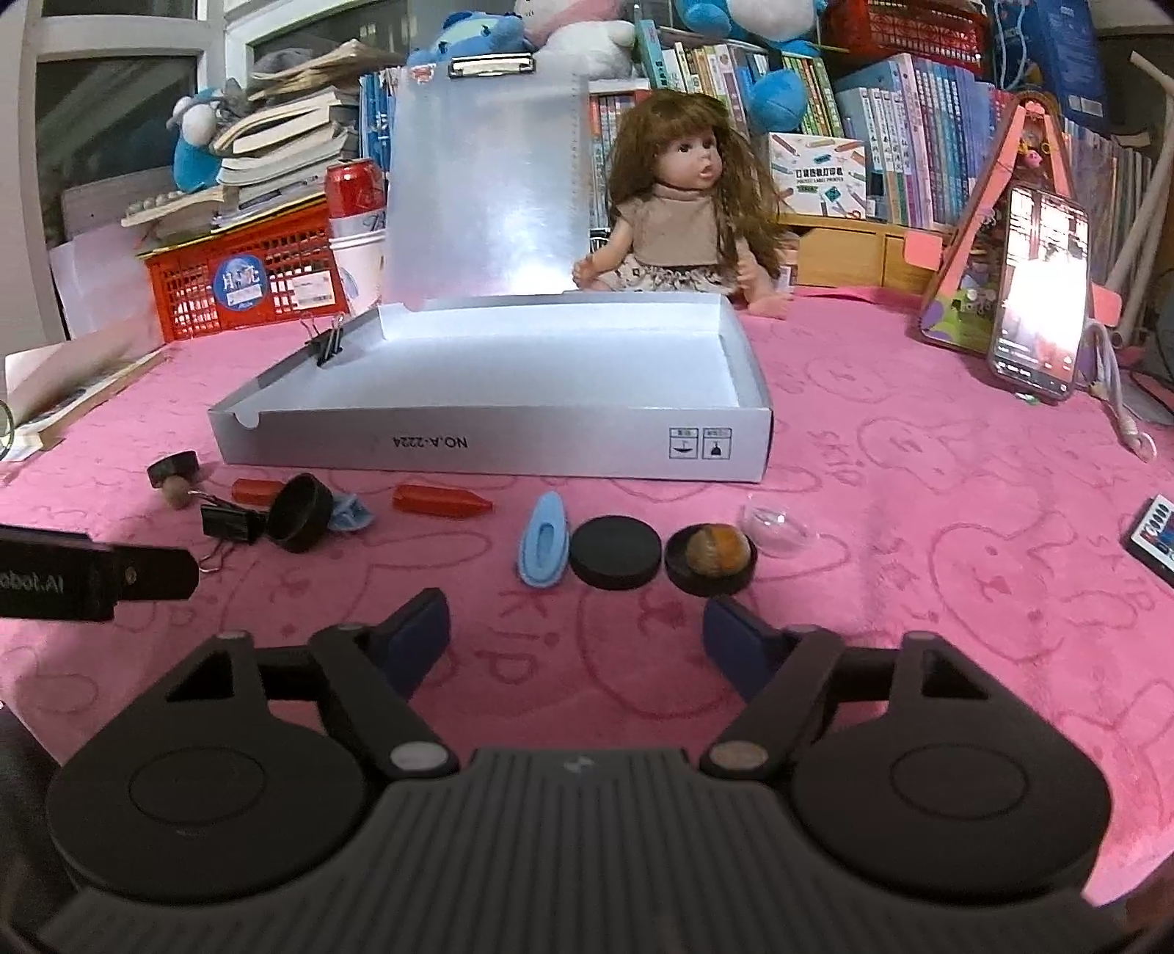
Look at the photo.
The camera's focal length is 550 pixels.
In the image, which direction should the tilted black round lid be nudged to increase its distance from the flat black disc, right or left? left
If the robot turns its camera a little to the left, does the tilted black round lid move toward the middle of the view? yes
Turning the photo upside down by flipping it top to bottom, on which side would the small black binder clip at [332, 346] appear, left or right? left
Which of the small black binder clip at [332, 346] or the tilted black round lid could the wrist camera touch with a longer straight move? the small black binder clip
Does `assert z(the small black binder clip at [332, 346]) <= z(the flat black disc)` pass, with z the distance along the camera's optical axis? no
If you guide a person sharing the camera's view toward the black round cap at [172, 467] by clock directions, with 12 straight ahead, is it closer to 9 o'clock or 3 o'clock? 9 o'clock
